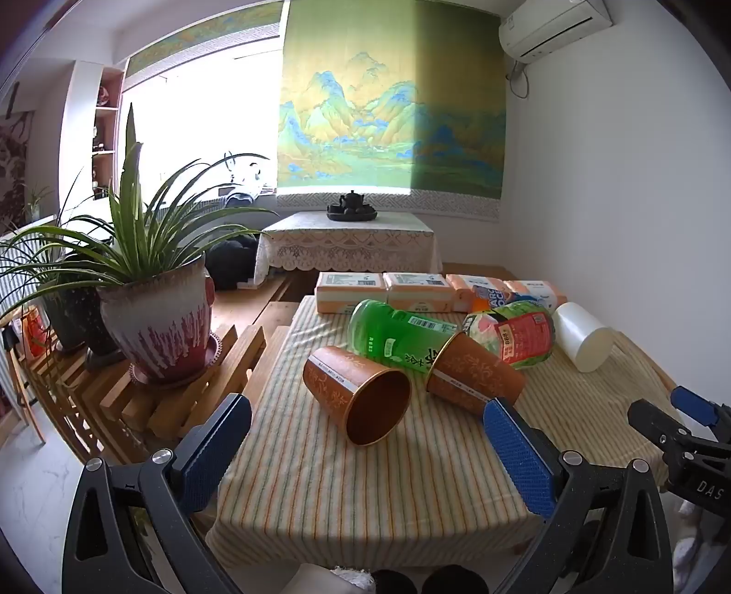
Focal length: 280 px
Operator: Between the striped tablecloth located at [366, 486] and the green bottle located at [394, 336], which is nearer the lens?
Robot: striped tablecloth
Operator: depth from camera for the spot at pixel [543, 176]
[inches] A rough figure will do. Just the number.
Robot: 50
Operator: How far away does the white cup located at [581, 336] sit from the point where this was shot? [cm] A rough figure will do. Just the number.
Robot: 30
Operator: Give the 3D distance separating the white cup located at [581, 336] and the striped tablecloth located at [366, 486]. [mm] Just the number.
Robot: 324
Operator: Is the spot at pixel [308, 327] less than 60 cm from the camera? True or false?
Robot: True
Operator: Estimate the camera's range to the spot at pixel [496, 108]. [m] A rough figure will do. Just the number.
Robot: 1.42
